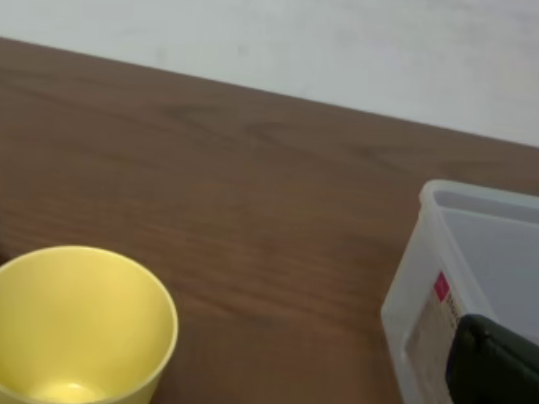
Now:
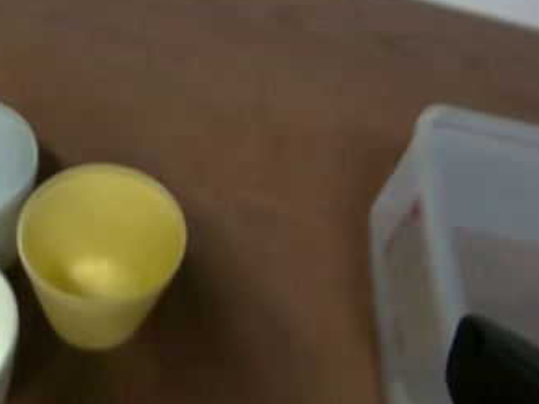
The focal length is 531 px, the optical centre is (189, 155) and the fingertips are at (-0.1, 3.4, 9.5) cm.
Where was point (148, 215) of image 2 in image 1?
[132, 298]
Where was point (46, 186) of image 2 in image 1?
[5, 266]
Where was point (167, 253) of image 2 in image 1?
[155, 343]
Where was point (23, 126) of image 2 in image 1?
out of view
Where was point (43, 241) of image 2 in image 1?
out of view
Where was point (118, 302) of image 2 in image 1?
out of view
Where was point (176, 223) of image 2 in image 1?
[165, 308]
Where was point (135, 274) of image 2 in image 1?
[112, 381]
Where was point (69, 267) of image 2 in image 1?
[28, 381]
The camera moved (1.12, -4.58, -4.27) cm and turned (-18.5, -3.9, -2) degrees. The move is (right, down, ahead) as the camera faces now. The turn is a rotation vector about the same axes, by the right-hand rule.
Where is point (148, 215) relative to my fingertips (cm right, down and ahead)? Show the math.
Match in image 1: (132, 298)
Lens distortion: small
With the camera's turn undone = (132, 298) rotated by (18.5, 3.9, 2) degrees = (168, 122)
Shift in y = 122 - 215 = -93 px
Pixels from centre = 122 - 155 = -33 px
Depth = (focal length · move down - pixels from centre · move ahead) / shift = (531 · (-4.58) - (-33) · (-4.27)) / (-93) = (-2431.98 - 140.91) / (-93) = -2572.89 / (-93) = 27.7 cm
Right of the camera = (x - centre x) · depth / focal length = (148 - 189) · 27.7 / 531 = -2.1 cm
Down from the camera = (y - centre y) · depth / focal length = (215 - 155) · 27.7 / 531 = 3.1 cm
Offset = (right, down, depth) - fingertips = (-2.1, 3.1, 27.7) - (-0.1, 3.4, 9.5) = (-2.0, -0.3, 18.2) cm
Between the fingers? no
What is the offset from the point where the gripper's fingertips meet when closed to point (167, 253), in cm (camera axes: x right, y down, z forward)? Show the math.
Match in image 1: (155, 343)
Lens distortion: small
With the camera's turn undone = (155, 343) rotated by (18.5, 3.9, 2) degrees = (189, 163)
Shift in y = 163 - 253 = -90 px
Pixels from centre = 163 - 155 = 8 px
Depth = (focal length · move down - pixels from centre · move ahead) / shift = (531 · (-4.58) - 8 · (-4.27)) / (-90) = (-2431.98 - (-34.16)) / (-90) = -2397.82 / (-90) = 26.6 cm
Right of the camera = (x - centre x) · depth / focal length = (167 - 189) · 26.6 / 531 = -1.1 cm
Down from the camera = (y - centre y) · depth / focal length = (253 - 155) · 26.6 / 531 = 4.9 cm
Offset = (right, down, depth) - fingertips = (-1.1, 4.9, 26.6) - (-0.1, 3.4, 9.5) = (-1.0, 1.5, 17.1) cm
Between the fingers? no
